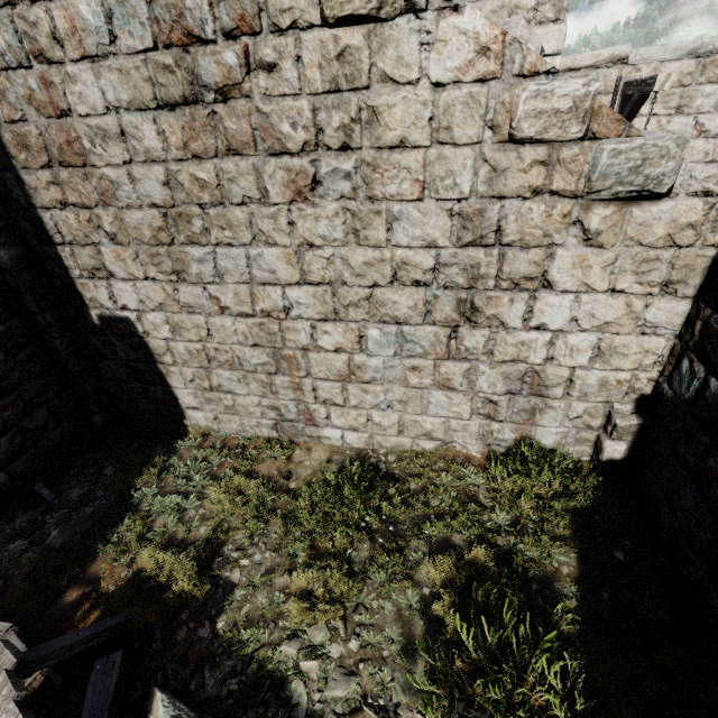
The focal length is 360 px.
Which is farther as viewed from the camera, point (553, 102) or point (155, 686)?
point (155, 686)

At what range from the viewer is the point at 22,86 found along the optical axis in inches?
159

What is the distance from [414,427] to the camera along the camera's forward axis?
5.32 meters

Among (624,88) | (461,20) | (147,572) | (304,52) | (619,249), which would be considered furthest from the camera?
(624,88)

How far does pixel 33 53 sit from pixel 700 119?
10.3 meters

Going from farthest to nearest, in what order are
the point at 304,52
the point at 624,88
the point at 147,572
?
1. the point at 624,88
2. the point at 147,572
3. the point at 304,52

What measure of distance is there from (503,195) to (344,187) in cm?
160

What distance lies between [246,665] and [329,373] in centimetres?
328

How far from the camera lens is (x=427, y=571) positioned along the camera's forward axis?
3836mm

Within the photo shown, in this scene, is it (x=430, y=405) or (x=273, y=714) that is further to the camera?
(x=430, y=405)

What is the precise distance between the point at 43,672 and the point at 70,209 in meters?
5.27

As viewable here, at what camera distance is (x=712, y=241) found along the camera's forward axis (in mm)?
3379

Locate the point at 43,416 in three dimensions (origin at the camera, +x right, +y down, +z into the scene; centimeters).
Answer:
(-520, 95, 591)

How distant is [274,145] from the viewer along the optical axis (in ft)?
12.2

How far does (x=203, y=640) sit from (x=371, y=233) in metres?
4.63

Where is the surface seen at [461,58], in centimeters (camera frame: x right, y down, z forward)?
(88, -257, 308)

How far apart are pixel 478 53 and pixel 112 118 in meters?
3.85

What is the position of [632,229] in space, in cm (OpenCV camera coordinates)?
(263, -125, 346)

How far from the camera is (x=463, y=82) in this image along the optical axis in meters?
3.15

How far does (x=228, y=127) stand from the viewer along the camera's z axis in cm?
374

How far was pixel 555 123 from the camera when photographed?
3.12 m

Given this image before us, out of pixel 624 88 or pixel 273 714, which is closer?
pixel 273 714

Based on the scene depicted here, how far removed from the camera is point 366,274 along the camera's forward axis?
4.24m
